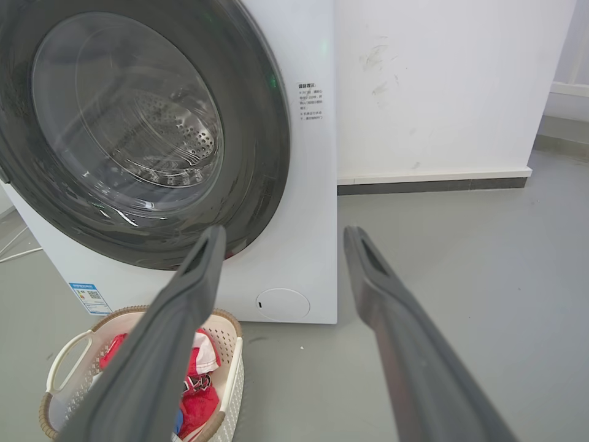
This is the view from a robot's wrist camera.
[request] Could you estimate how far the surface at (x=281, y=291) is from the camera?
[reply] 61.0 centimeters
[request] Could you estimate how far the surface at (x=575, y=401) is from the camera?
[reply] 52.7 centimeters
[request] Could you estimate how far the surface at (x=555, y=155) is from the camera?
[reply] 125.6 centimeters
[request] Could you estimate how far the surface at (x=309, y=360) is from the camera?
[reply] 62.9 centimeters
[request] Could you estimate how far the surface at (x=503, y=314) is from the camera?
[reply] 68.6 centimeters
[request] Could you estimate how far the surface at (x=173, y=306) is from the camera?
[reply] 7.8 centimeters
